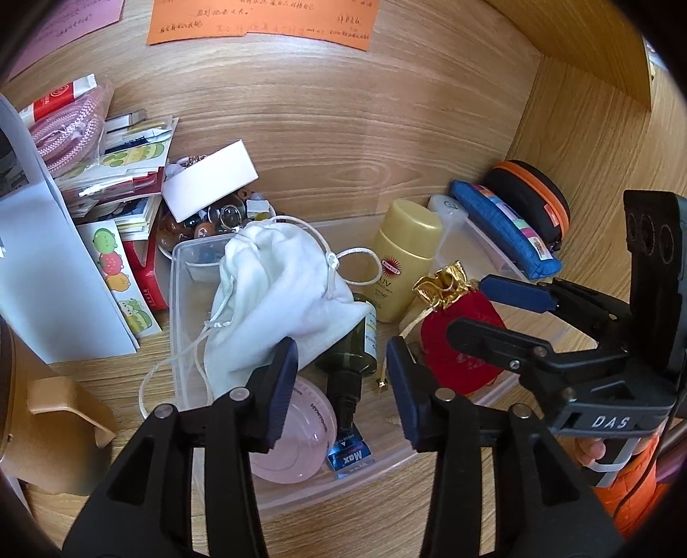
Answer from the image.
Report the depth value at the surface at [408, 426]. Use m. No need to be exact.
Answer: 0.08 m.
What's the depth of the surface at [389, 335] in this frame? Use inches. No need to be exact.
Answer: 9 in.
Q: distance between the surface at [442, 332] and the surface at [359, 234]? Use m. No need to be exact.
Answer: 0.14 m.
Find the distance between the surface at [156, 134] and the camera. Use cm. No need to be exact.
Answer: 12 cm.
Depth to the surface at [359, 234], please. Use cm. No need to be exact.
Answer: 27 cm.
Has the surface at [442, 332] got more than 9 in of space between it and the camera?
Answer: No.
